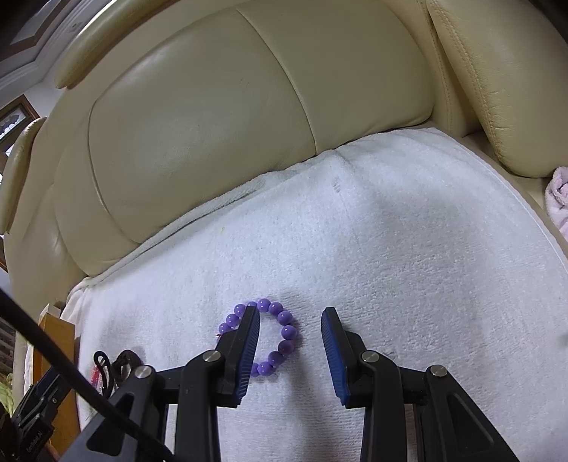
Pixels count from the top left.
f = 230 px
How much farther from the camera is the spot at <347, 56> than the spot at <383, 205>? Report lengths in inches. 1.5 in
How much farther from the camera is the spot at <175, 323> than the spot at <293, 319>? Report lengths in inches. 1.4 in
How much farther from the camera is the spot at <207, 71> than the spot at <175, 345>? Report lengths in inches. 1.8 in
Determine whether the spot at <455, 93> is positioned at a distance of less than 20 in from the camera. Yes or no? yes
